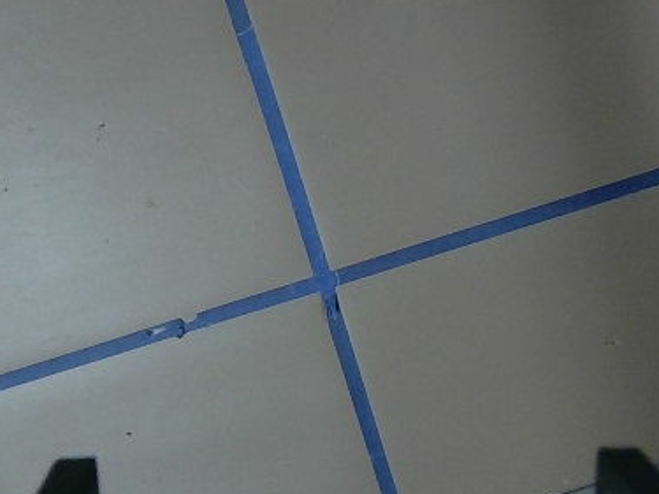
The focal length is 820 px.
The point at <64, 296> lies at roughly 48.1 centimetres from the camera.
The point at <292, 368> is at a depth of 51.1 centimetres.
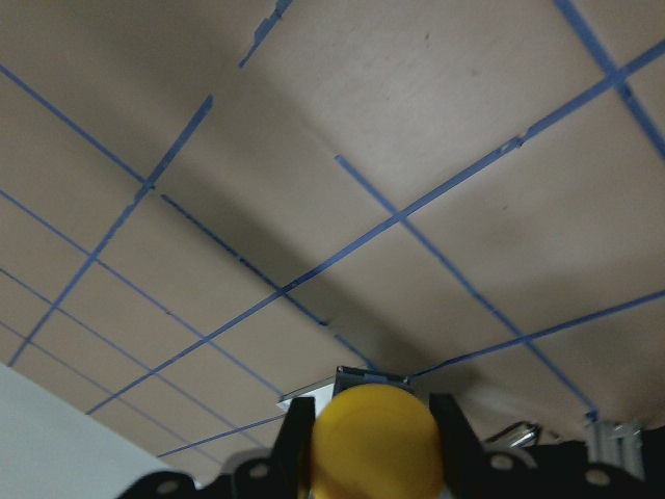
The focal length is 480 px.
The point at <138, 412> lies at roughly 120.7 centimetres from the camera.
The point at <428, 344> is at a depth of 70.3 centimetres.
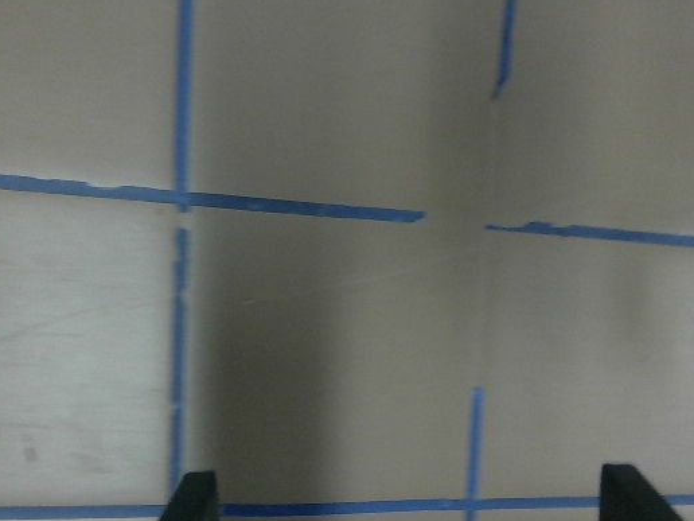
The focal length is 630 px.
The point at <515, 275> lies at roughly 51.5 centimetres from the camera.
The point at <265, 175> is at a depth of 46.6 centimetres.
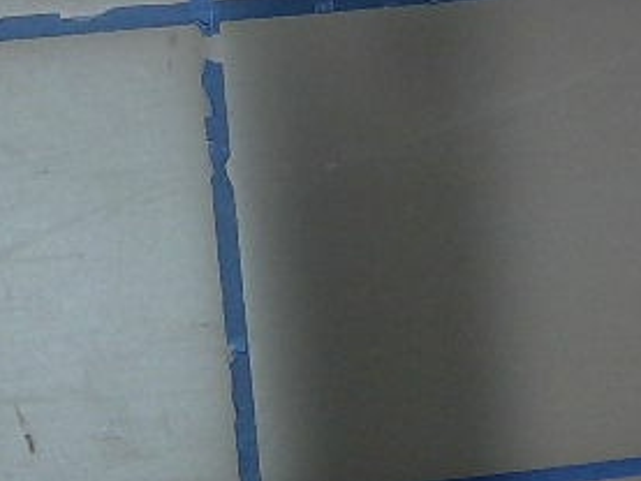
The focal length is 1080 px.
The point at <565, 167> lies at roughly 50.3 centimetres from the camera.
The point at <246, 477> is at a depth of 53.7 centimetres.
